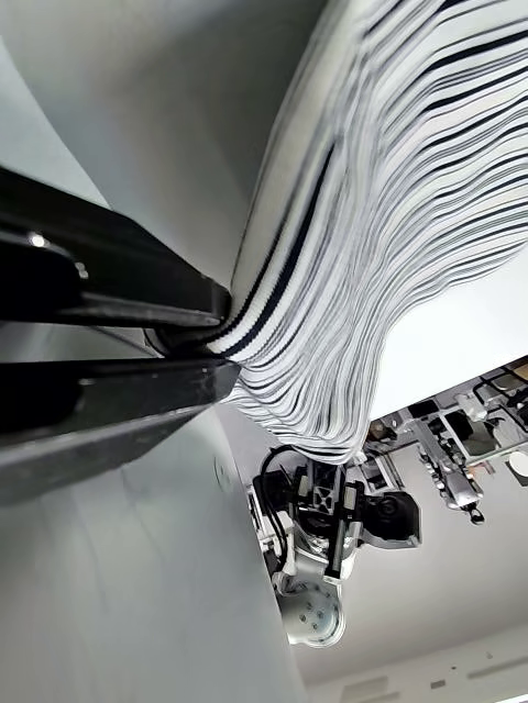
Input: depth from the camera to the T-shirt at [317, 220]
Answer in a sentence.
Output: Looking through the camera, the T-shirt at [317, 220] is about 93 millimetres away.
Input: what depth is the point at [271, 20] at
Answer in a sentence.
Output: The point at [271, 20] appears at a camera distance of 110 millimetres.
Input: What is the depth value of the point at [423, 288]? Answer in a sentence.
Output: From where the picture was taken, the point at [423, 288] is about 251 millimetres away.
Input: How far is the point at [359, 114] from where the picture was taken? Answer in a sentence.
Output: The camera sees the point at [359, 114] at a depth of 120 millimetres.
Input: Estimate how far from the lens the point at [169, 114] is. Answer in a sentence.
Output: Measured from the camera, the point at [169, 114] is 128 millimetres away.
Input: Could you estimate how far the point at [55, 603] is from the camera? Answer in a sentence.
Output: The distance from the camera to the point at [55, 603] comes out to 122 millimetres.
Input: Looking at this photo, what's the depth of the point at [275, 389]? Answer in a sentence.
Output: From the viewpoint of this photo, the point at [275, 389] is 122 millimetres away.
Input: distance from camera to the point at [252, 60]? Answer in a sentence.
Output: The camera sees the point at [252, 60] at a depth of 119 millimetres.
